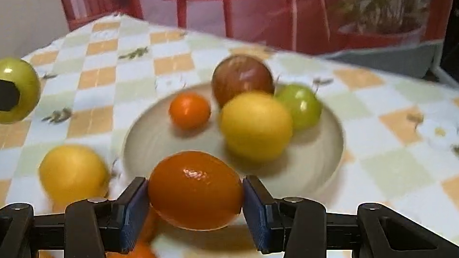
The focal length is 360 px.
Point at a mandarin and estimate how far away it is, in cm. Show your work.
Pixel: (194, 192)
Edges: (192, 229), (199, 151)
Span in pixels = √((199 − 192)² + (229 − 151)²) = 78 px
Actual span ≈ 3.0 cm
Distance = focal length × actual span / span in pixels = 360 × 3.0 / 78 = 13.8 cm
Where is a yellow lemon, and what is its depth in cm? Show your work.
Pixel: (256, 127)
Edges: (222, 109), (288, 142)
Span in pixels = √((288 − 222)² + (142 − 109)²) = 74 px
Actual span ≈ 6.2 cm
Distance = focal length × actual span / span in pixels = 360 × 6.2 / 74 = 30.2 cm
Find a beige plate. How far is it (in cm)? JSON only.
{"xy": [304, 172], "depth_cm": 29.1}
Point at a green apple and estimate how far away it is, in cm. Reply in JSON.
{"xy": [298, 99], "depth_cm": 31.2}
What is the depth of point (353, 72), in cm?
43.2
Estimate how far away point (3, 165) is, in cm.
35.6
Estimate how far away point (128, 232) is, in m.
0.102
